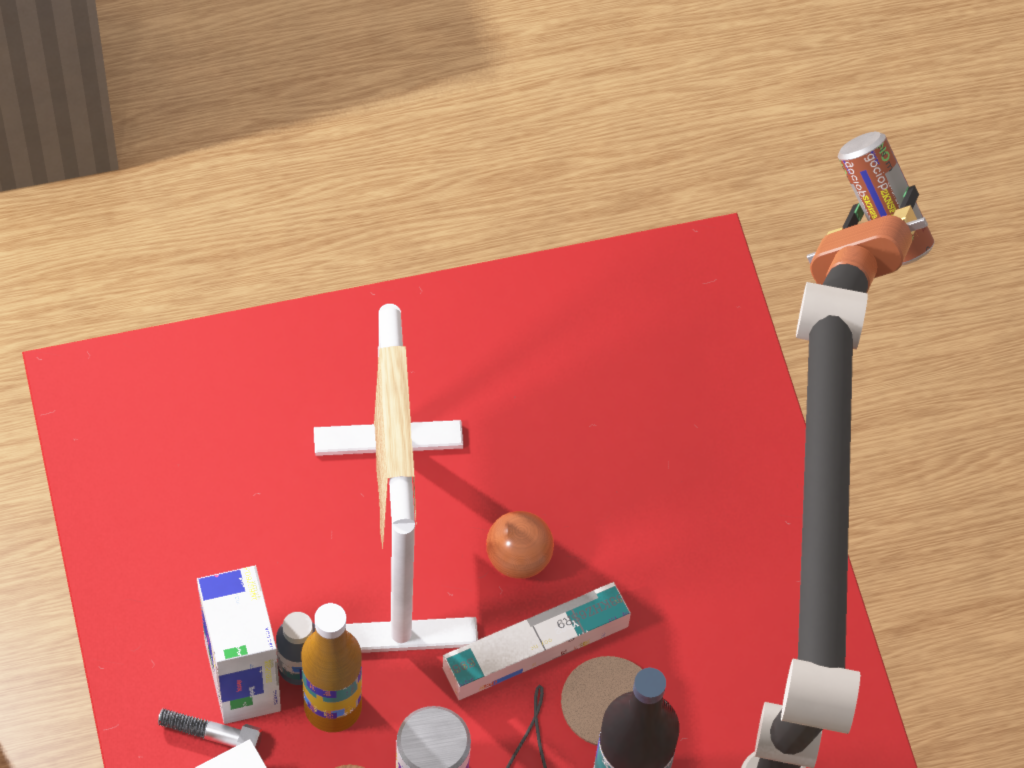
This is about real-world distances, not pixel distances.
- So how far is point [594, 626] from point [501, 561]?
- about 0.4 feet
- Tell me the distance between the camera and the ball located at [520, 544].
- about 10.5 feet
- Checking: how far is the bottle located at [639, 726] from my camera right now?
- about 9.6 feet
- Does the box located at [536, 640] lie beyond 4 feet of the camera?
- yes
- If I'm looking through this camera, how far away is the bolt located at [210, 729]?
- about 10.3 feet
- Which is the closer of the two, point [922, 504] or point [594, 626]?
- point [594, 626]
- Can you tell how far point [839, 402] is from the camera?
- about 9.3 feet
